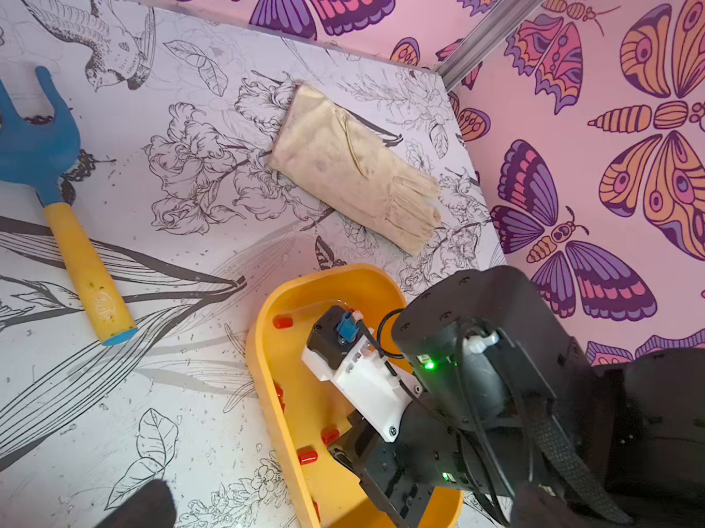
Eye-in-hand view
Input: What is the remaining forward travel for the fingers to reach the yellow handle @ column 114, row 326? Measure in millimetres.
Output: It's 153 mm.
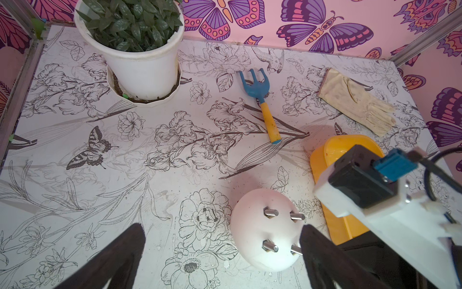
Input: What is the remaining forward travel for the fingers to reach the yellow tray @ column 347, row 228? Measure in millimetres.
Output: It's 138 mm.
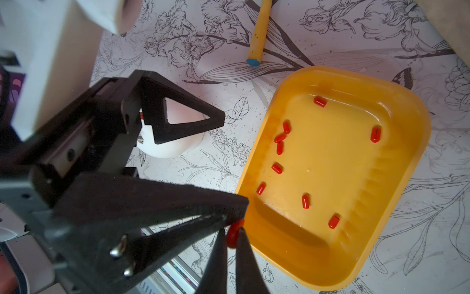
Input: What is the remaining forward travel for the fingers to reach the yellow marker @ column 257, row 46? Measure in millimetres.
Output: It's 257 mm.
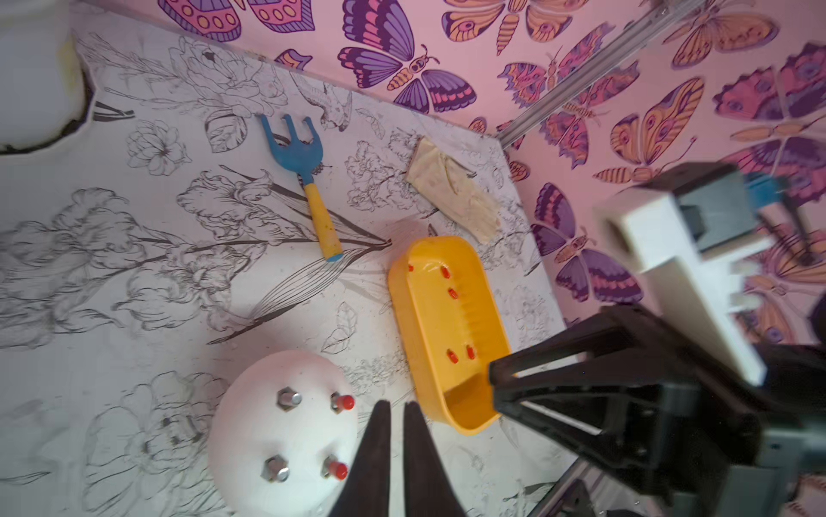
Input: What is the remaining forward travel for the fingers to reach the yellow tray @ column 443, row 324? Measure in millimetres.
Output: It's 309 mm.
